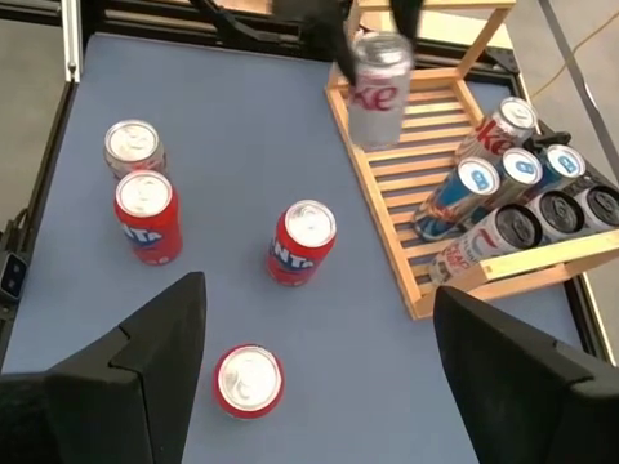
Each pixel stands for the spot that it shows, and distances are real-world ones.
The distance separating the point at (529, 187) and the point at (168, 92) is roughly 50.8 cm.
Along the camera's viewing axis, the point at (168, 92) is 61.7 cm out.
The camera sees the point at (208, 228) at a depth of 54.0 cm.
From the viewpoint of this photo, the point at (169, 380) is 6.1 cm away.
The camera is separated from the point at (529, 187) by 51.6 cm.
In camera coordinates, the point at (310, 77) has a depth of 69.1 cm.
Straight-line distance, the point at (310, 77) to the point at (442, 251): 35.4 cm.
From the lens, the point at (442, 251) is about 55.6 cm away.
